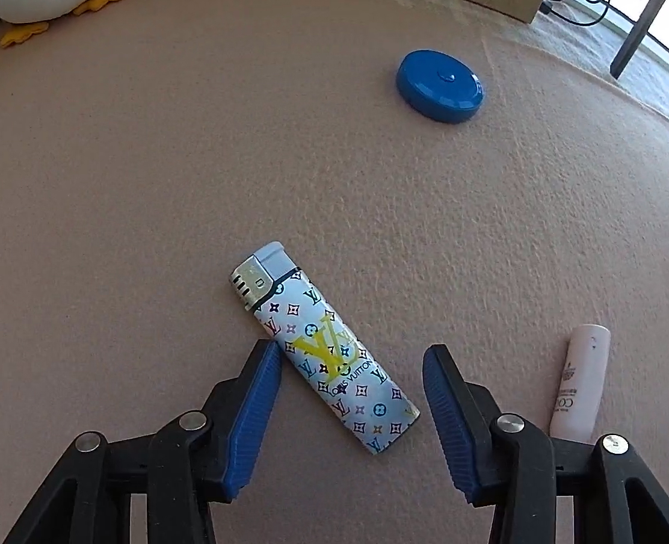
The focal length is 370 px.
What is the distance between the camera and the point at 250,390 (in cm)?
8.7

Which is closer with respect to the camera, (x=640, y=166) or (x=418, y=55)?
(x=418, y=55)

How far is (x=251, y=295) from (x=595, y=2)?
0.572 meters

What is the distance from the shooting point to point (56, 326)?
115 millimetres

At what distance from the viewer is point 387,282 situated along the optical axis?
0.145 m

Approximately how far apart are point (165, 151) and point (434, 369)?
0.459 feet

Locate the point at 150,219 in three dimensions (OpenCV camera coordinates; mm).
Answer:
(-75, -20, 136)

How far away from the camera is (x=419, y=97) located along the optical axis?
17.1cm

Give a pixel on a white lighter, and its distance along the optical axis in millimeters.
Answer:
(325, 354), 119 millimeters

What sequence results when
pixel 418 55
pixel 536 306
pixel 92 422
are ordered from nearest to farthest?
pixel 92 422 → pixel 536 306 → pixel 418 55

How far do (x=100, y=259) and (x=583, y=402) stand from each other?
213mm

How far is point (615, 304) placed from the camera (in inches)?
6.44

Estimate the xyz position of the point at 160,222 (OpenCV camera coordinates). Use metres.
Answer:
(-0.070, -0.019, 0.136)

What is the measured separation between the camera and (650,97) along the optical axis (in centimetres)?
28.1

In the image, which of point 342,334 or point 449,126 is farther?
point 449,126

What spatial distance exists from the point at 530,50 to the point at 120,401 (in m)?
0.353

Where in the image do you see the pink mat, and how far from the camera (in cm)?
(168, 203), 14.0 cm

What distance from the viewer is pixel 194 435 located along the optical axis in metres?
0.068

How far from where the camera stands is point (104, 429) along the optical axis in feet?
0.353
